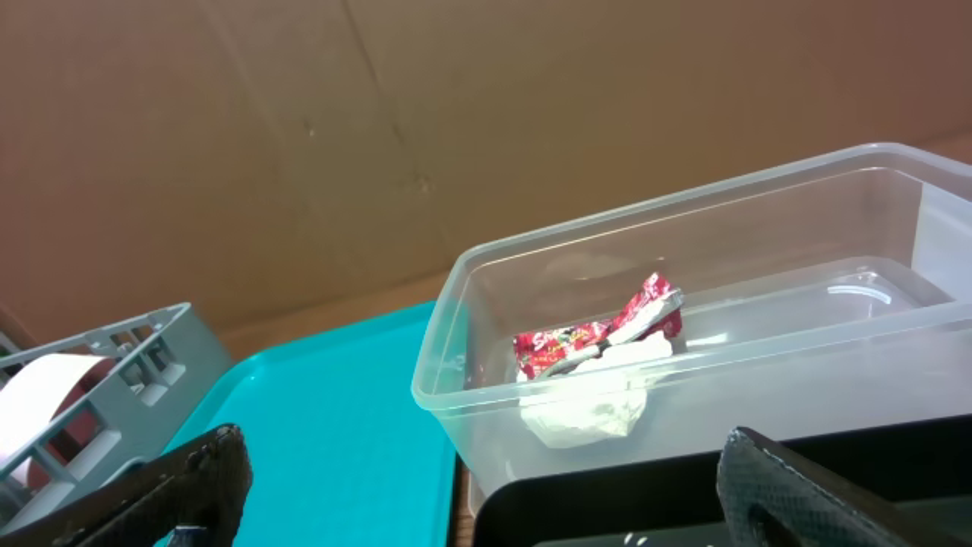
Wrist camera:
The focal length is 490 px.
Measured in the wrist cam image, the teal tray at x=353, y=455's vertical distance from the end effector's aim line is 9 in down.
The TCP must translate sideways to align with the teal tray at x=353, y=455, by 4 in to the left.
